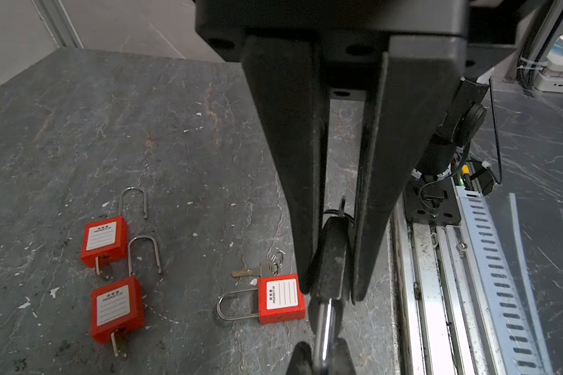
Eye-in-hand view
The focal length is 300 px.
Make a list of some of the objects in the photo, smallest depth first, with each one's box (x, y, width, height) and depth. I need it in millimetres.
- small metal key: [111, 331, 17, 28]; 277 mm
- red padlock: [90, 235, 72, 122]; 279 mm
- red padlock: [216, 274, 90, 51]; 293 mm
- red padlock: [80, 187, 67, 90]; 325 mm
- small metal key: [231, 249, 53, 29]; 332 mm

